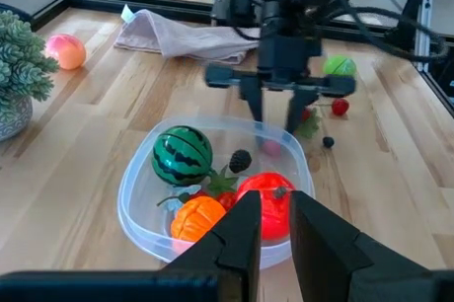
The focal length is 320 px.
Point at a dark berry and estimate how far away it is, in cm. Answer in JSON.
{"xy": [241, 159], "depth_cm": 35.0}
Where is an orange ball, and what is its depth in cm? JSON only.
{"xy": [197, 219], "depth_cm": 25.3}
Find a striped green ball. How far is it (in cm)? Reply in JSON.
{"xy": [182, 154], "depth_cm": 31.2}
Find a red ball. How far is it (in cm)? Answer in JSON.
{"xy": [273, 190], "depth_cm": 27.0}
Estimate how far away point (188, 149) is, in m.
0.315
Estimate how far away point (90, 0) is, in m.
0.697
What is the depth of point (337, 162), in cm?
40.7
